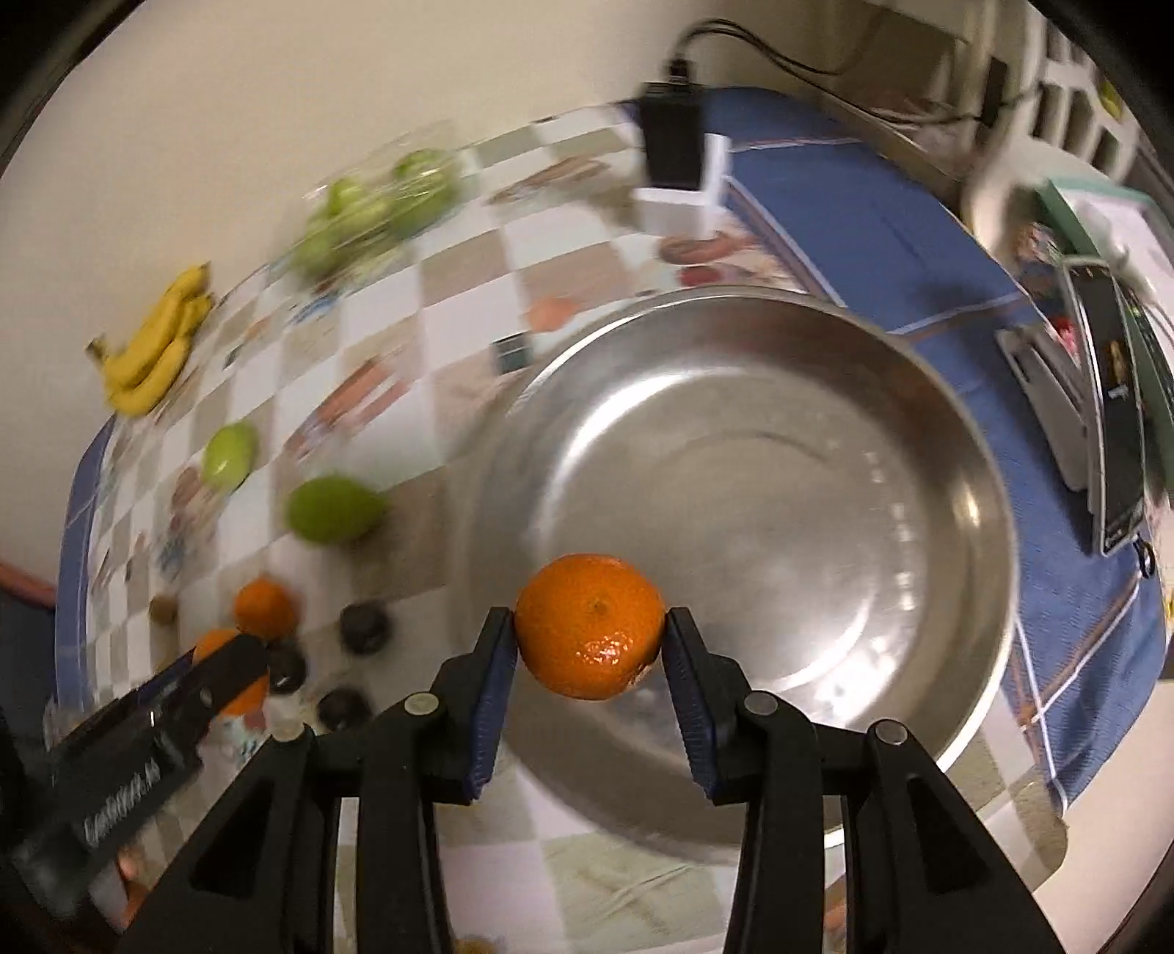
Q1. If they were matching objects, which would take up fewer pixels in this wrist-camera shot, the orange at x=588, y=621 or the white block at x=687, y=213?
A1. The white block.

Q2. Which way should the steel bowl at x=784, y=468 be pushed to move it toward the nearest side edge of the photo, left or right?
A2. Right.

